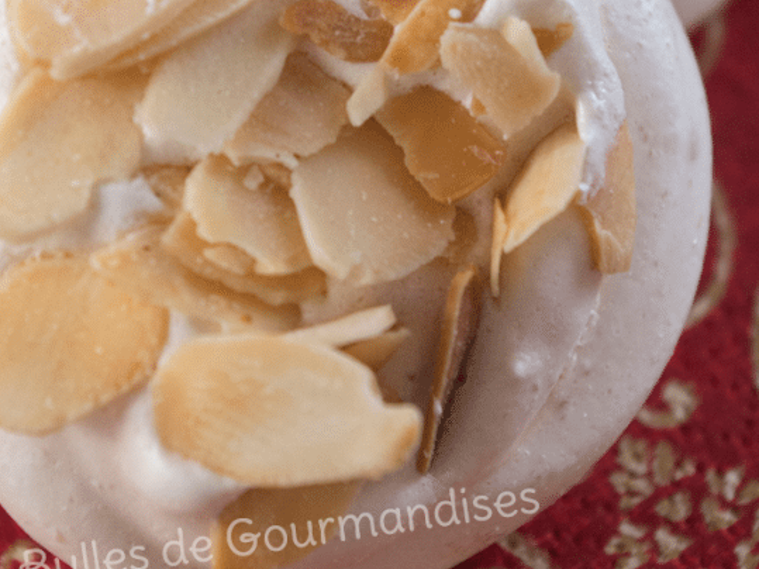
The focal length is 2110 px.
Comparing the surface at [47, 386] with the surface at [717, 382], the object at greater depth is the surface at [717, 382].
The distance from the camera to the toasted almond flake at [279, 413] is 5.4 inches.
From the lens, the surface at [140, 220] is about 5.6 inches away.
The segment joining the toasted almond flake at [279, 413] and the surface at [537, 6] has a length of 1.3 inches.
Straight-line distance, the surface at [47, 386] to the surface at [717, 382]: 2.9 inches.
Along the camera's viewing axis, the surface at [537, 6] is 5.7 inches out.
